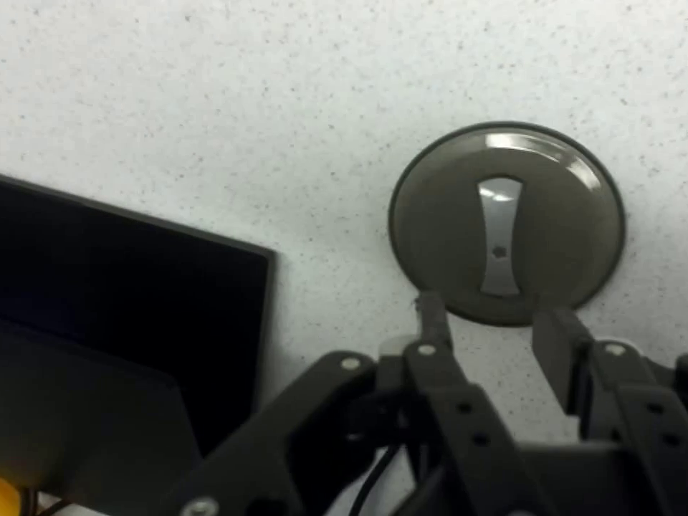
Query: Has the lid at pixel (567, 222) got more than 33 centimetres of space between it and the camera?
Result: No.
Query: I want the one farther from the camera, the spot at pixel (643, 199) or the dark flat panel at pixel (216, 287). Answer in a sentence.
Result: Measured from the camera, the farther of the spot at pixel (643, 199) and the dark flat panel at pixel (216, 287) is the dark flat panel at pixel (216, 287).
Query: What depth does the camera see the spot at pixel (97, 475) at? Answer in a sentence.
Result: The estimated depth of the spot at pixel (97, 475) from the camera is 32.6 centimetres.
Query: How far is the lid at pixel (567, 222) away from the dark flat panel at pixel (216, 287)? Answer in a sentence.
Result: Taking depth into account, the lid at pixel (567, 222) and the dark flat panel at pixel (216, 287) are 19.3 centimetres apart.
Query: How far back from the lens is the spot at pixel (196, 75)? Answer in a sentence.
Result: The picture puts the spot at pixel (196, 75) at a depth of 28.1 centimetres.
